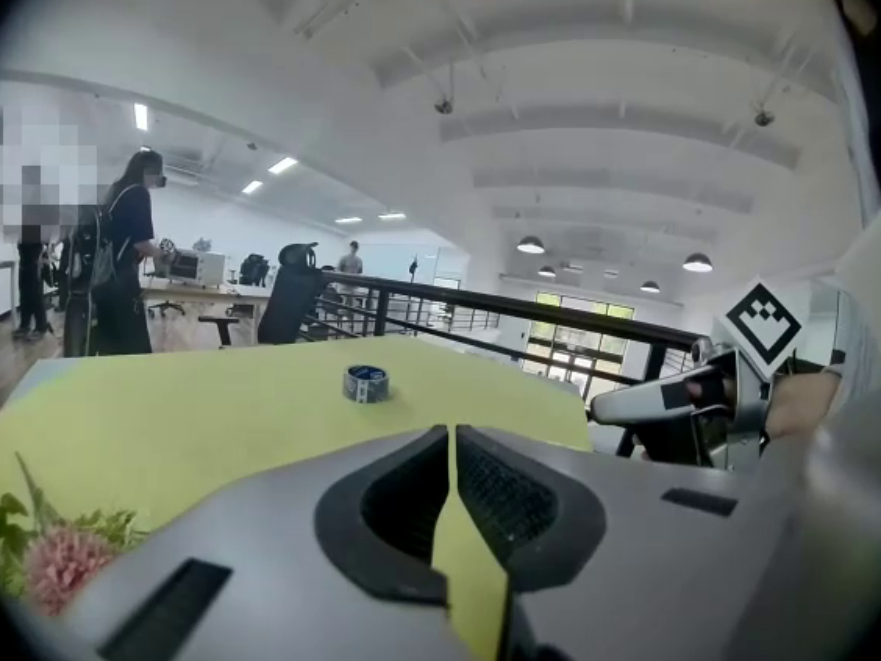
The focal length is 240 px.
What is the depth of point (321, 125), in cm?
194.8
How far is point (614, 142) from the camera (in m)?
2.659
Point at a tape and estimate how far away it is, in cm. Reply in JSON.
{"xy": [366, 382], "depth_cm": 41.1}
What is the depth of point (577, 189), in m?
3.905
